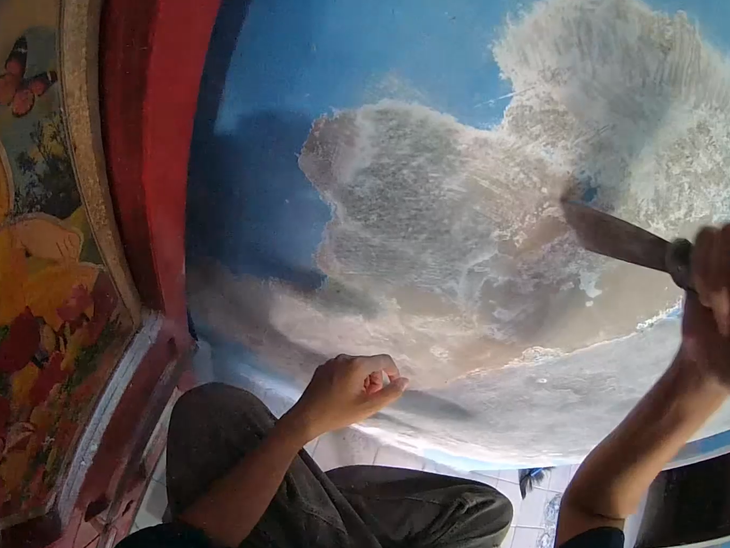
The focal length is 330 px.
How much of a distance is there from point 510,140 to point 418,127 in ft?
0.20

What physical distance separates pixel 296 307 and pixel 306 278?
8.6 centimetres

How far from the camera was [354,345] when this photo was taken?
483 mm

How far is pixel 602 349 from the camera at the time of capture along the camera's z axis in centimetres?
30.9

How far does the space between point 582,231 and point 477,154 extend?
0.10 metres

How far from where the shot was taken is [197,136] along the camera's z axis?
0.26m

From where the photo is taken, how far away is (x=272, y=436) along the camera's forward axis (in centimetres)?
30.5

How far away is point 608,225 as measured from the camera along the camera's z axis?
16.3 cm

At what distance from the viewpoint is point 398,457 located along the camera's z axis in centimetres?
98.5

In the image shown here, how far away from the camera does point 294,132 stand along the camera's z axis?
9.14 inches

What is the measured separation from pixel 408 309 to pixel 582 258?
197 mm

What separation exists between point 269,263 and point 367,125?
232mm

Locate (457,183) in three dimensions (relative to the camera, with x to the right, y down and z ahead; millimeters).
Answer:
(66, -65, 225)

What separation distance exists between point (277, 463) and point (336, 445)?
688mm

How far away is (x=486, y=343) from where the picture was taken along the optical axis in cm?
36.9

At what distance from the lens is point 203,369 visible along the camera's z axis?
852mm

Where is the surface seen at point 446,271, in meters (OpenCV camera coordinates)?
(0.075, -0.002, 0.299)

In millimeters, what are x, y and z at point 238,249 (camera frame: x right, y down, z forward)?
(-157, -31, 391)
